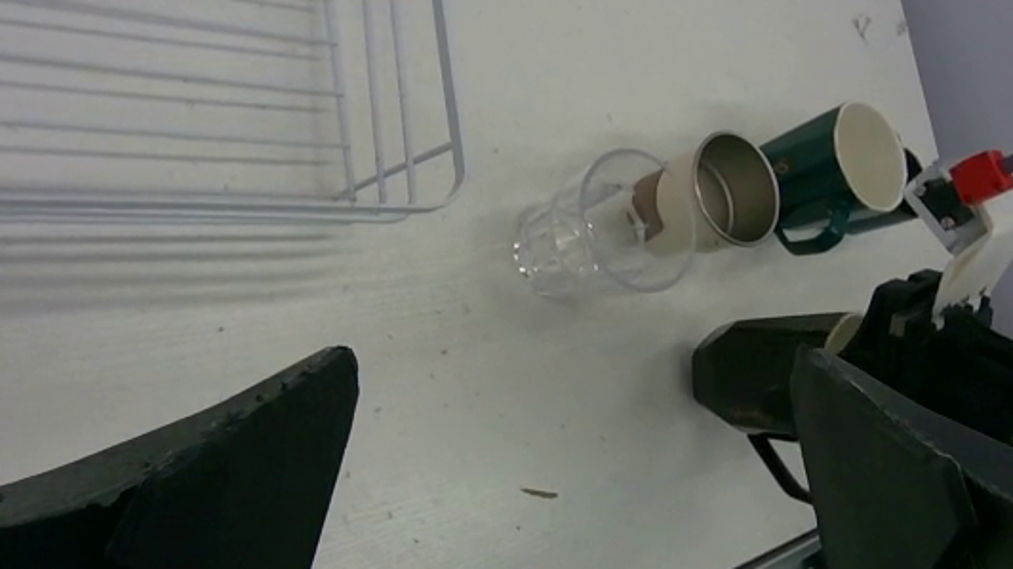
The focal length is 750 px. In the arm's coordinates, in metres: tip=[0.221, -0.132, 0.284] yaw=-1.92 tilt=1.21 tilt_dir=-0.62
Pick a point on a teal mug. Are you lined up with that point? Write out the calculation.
Teal mug: pixel (844, 168)
Spot straight below the gripper: (259, 447)
Offset right in the image ≈ 0.331 m
Offset up in the image ≈ 0.196 m
Image right, in the arm's axes = (cos(yaw), sin(yaw)) = (cos(-1.92), sin(-1.92)) = (-0.342, -0.940)
Image up, in the arm's axes = (-sin(yaw), cos(yaw)) = (0.940, -0.342)
Move = offset right × image right + offset up × image up = 0.331 × (-0.342, -0.940) + 0.196 × (0.940, -0.342) = (0.071, -0.378) m
Goal = tip + move = (0.221, -0.132) + (0.071, -0.378) = (0.292, -0.510) m
Length of the move = √(0.071² + (-0.378)²) = 0.385 m
Lined up (within 0.02 m)? 0.385 ≥ 0.02, so no
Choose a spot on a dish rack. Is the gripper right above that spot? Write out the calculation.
Dish rack: pixel (200, 63)
Spot straight below the gripper: (259, 447)
Offset right in the image ≈ -0.054 m
Offset up in the image ≈ 0.192 m
Image right, in the arm's axes = (cos(yaw), sin(yaw)) = (cos(-1.92), sin(-1.92)) = (-0.342, -0.940)
Image up, in the arm's axes = (-sin(yaw), cos(yaw)) = (0.940, -0.342)
Move = offset right × image right + offset up × image up = -0.054 × (-0.342, -0.940) + 0.192 × (0.940, -0.342) = (0.199, -0.015) m
Goal = tip + move = (0.221, -0.132) + (0.199, -0.015) = (0.420, -0.147) m
Length of the move = √(0.199² + (-0.015)²) = 0.200 m
Lined up (within 0.02 m)? 0.200 ≥ 0.02, so no
